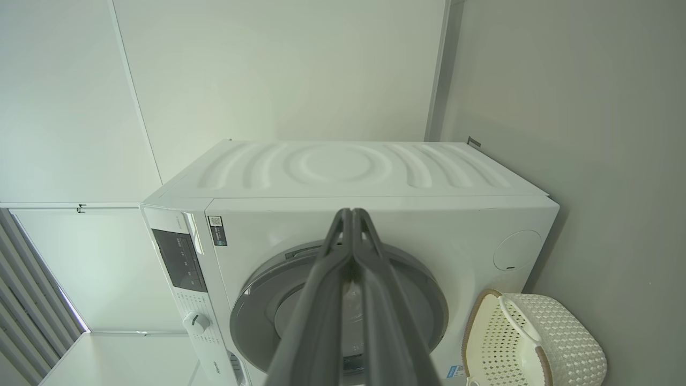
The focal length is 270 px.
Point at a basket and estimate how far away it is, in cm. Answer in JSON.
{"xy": [568, 322], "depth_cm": 43.1}
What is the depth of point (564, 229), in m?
0.482
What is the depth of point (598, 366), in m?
0.405
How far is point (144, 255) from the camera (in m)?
1.137
